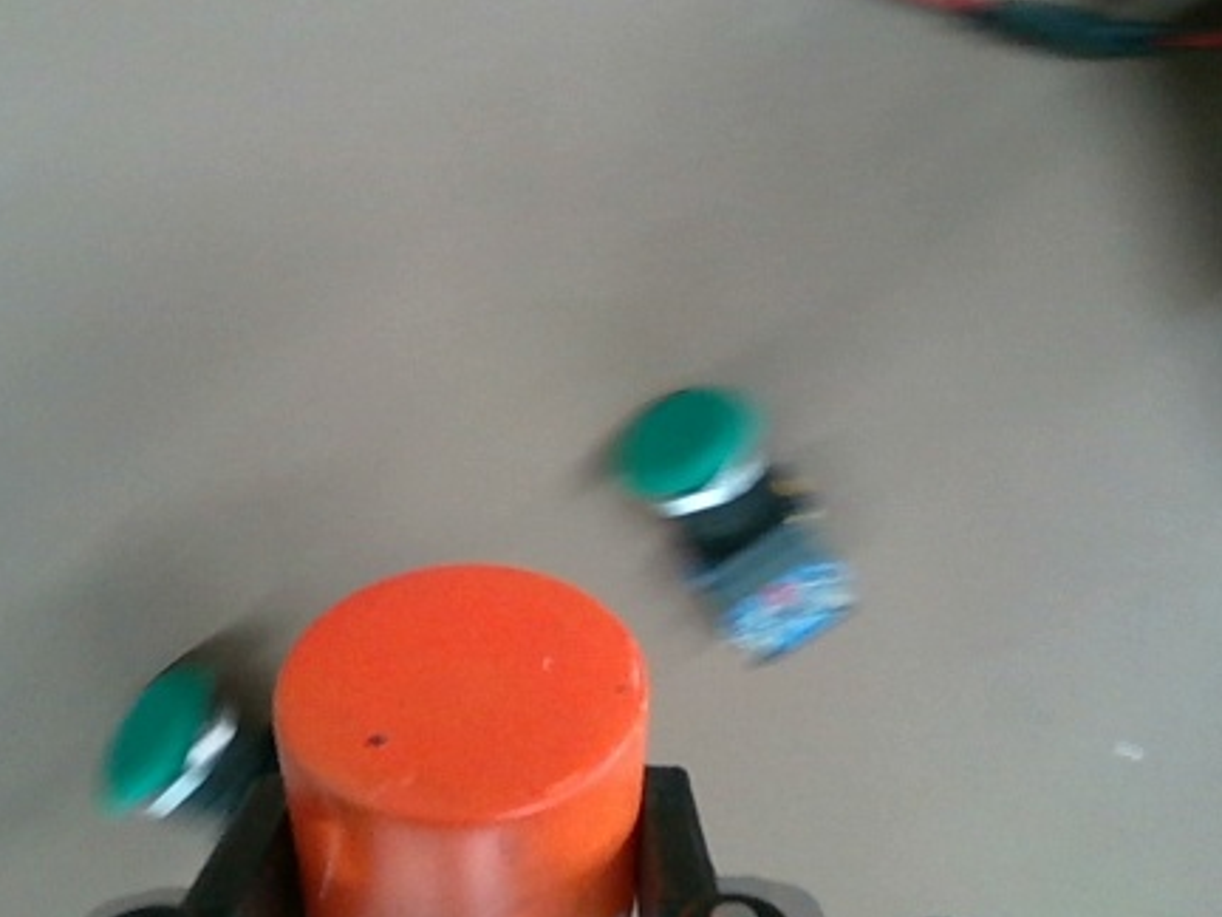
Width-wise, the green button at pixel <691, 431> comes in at 3.9 centimeters.
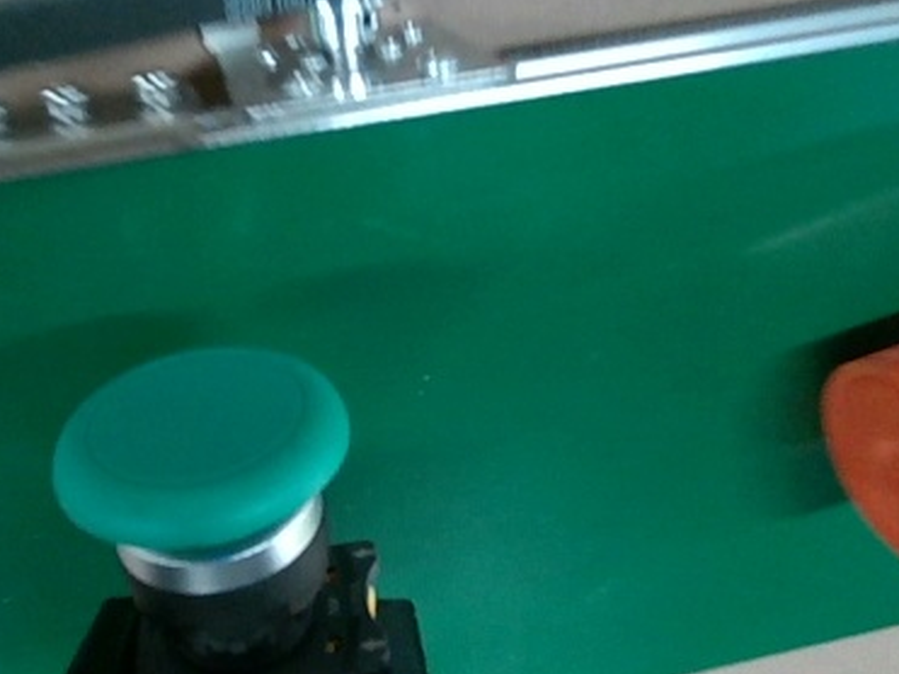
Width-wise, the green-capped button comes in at 3.8 centimeters.
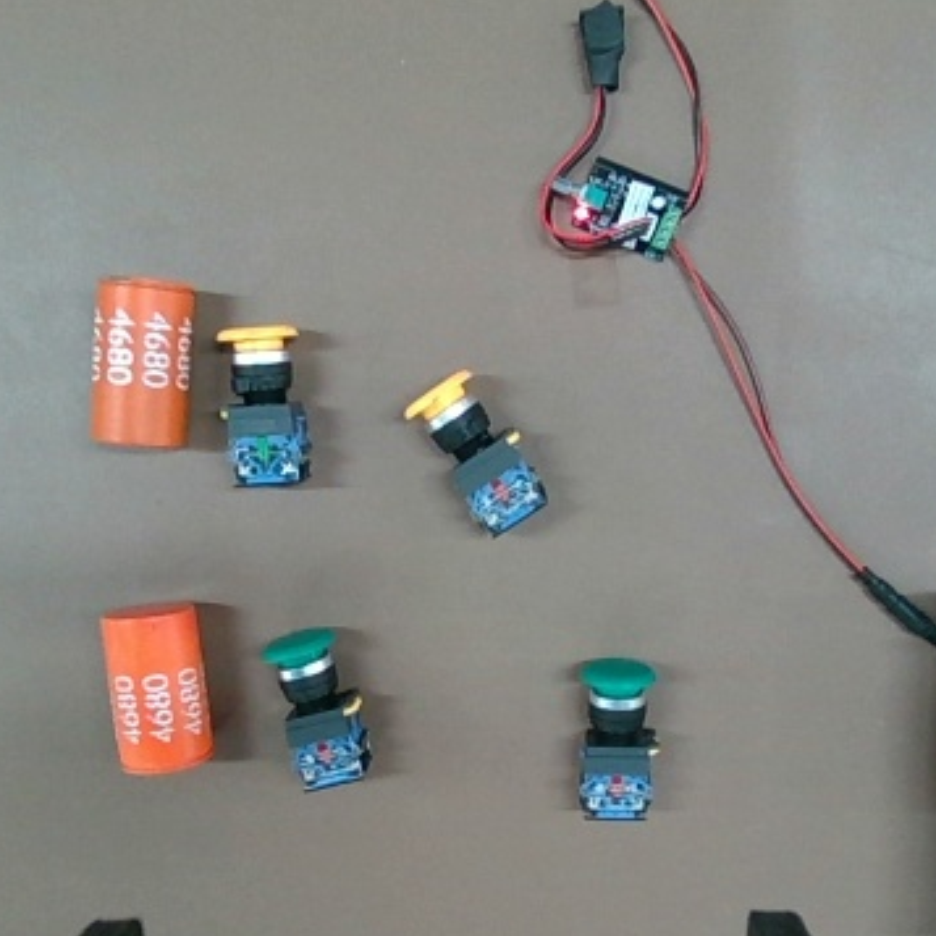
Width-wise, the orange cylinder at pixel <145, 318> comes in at 4.5 centimeters.
